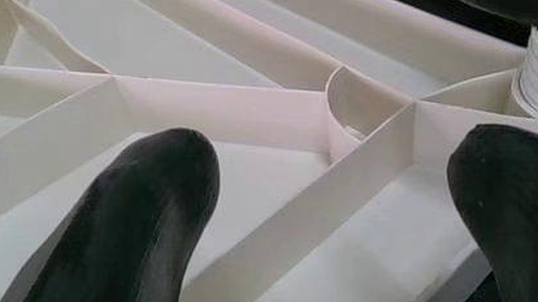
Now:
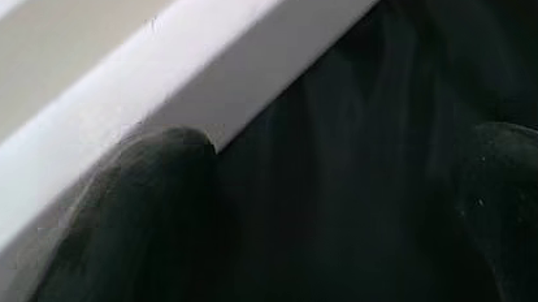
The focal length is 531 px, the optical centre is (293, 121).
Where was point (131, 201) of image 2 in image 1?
on the gripper
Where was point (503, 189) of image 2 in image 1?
on the gripper
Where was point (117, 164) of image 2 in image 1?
on the gripper
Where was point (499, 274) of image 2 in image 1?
on the gripper
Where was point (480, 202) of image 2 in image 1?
on the gripper
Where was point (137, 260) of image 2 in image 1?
on the gripper
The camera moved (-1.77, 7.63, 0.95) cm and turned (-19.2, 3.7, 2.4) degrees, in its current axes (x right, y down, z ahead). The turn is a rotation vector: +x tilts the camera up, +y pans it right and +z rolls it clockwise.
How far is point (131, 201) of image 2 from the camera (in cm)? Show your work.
Same point in image 1: it moves with the camera, so can't triangulate
Estimated depth ≈ 6.9 cm
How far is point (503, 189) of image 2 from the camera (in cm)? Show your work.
Same point in image 1: it moves with the camera, so can't triangulate
Estimated depth ≈ 8.1 cm
